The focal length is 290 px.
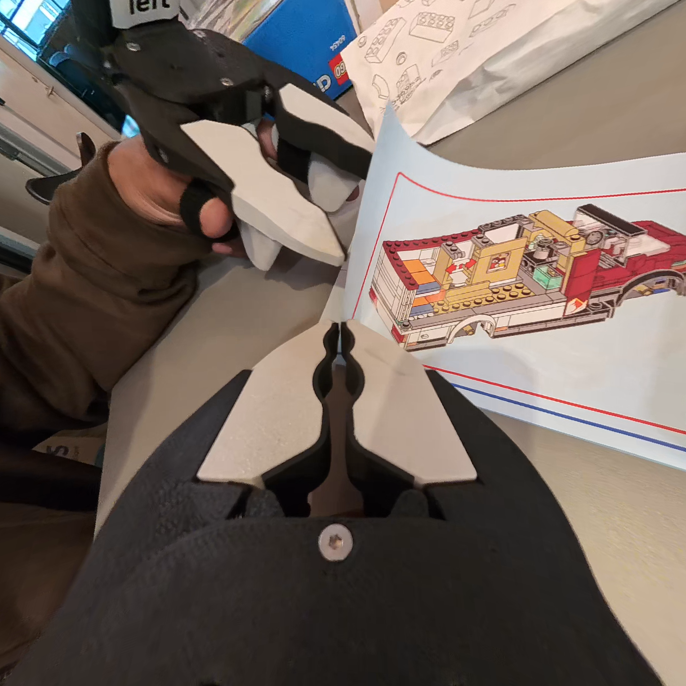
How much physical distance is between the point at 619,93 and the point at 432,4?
13.0cm

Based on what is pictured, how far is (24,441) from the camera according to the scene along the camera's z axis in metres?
0.30

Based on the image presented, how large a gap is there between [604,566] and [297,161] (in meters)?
0.24

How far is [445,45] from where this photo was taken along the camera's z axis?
0.590 ft

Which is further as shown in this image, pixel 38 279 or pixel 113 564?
pixel 38 279

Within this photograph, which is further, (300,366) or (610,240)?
(610,240)

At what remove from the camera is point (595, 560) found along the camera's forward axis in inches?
3.89

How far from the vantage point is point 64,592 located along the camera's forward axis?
221mm

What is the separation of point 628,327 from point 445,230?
0.10 metres

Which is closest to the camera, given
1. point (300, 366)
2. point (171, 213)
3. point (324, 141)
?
point (300, 366)

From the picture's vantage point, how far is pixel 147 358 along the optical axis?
0.951 ft

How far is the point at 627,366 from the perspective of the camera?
0.354 ft

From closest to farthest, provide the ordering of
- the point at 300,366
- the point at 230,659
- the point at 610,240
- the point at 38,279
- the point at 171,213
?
the point at 230,659 < the point at 300,366 < the point at 610,240 < the point at 171,213 < the point at 38,279

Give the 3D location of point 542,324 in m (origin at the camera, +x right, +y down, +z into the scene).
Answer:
(0.087, -0.009, 0.126)

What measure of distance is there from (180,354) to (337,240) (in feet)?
0.66

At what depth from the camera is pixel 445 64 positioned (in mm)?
169

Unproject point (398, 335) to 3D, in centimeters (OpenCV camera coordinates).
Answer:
(3.0, -0.4, 15.9)

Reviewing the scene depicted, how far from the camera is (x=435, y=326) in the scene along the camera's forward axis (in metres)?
0.15

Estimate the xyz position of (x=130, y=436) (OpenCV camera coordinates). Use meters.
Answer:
(-0.189, 0.082, 0.259)

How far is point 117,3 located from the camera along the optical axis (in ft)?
0.43

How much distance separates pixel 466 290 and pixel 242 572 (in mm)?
144

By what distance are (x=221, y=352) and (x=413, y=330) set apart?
0.16 m

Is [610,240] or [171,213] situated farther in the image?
[171,213]
